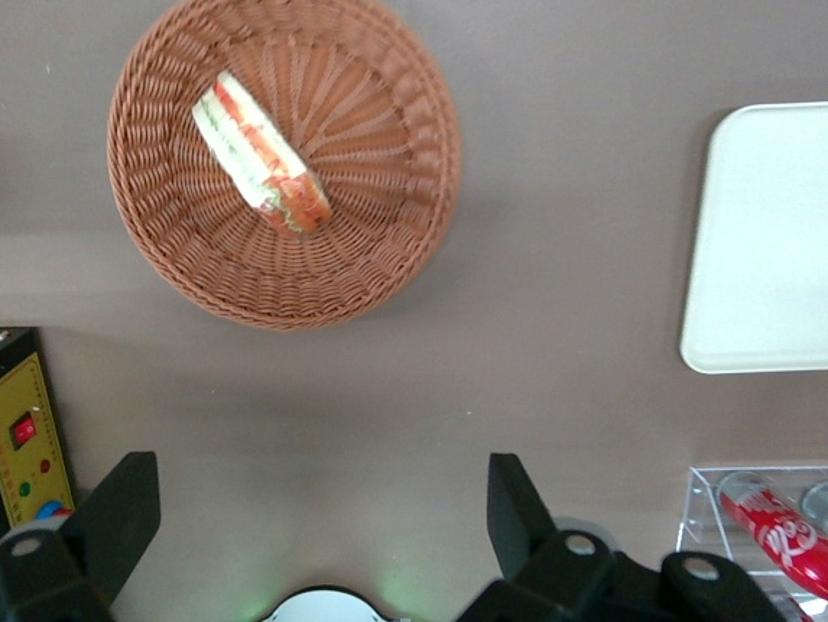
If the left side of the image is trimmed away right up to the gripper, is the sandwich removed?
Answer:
yes
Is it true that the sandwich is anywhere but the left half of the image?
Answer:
no
